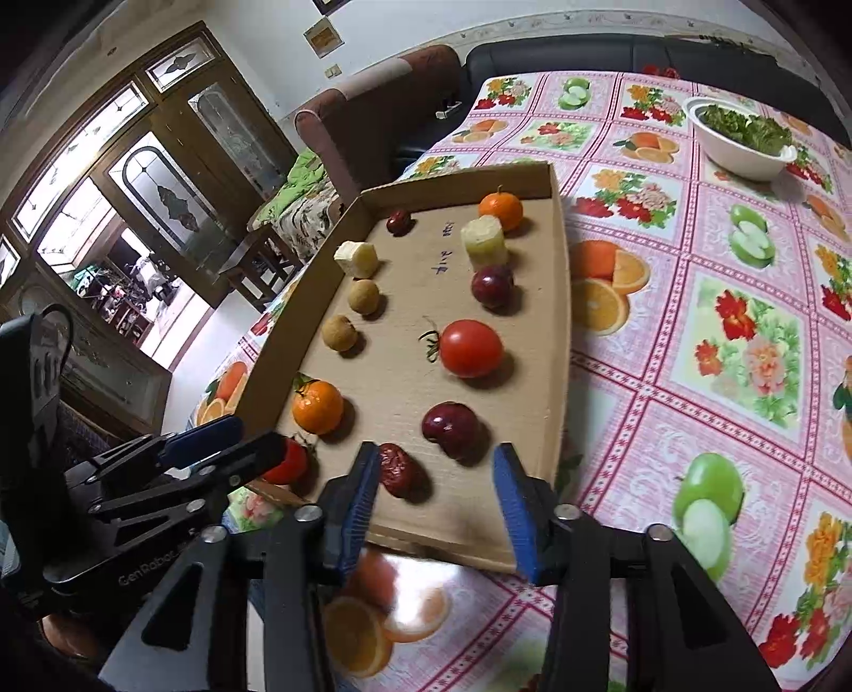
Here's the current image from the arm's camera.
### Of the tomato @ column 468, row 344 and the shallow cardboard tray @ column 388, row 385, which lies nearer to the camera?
tomato

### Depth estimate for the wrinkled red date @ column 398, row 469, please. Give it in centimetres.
15.7

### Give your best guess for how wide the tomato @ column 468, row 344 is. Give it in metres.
0.034

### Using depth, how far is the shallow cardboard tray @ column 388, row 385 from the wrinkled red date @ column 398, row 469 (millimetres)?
66

